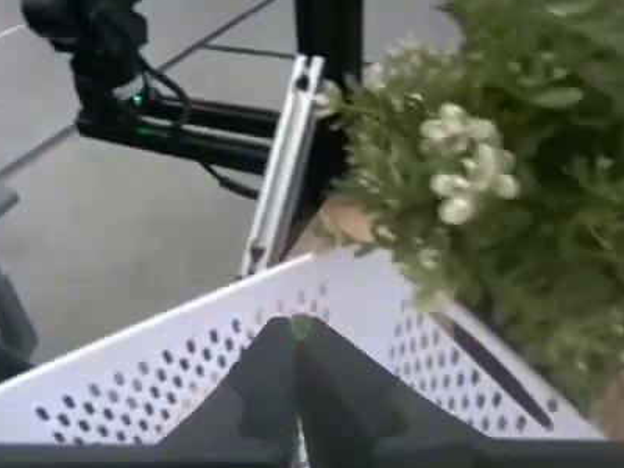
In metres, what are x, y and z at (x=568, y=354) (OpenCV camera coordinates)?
(0.071, 0.034, 0.149)

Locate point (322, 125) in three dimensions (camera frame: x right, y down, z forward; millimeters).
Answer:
(6, -73, 347)

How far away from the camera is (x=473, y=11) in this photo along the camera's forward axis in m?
0.160

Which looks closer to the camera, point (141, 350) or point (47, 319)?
point (141, 350)

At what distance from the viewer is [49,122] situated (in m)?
2.015

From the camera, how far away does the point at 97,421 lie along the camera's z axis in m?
0.193

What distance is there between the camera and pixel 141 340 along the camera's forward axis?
0.632ft

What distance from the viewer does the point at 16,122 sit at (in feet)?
6.645

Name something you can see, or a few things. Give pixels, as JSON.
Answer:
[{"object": "mesh", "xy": [145, 376]}]

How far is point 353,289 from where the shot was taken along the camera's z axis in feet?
0.731

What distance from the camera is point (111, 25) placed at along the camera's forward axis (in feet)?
1.408

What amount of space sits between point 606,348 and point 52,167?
1.990m

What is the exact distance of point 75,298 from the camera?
4.203 feet

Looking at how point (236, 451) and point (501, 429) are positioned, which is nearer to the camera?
point (236, 451)

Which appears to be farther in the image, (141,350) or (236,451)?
(141,350)

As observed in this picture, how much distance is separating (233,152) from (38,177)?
5.373 feet

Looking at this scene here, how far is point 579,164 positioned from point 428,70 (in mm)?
51

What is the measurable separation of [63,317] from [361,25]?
1.183m
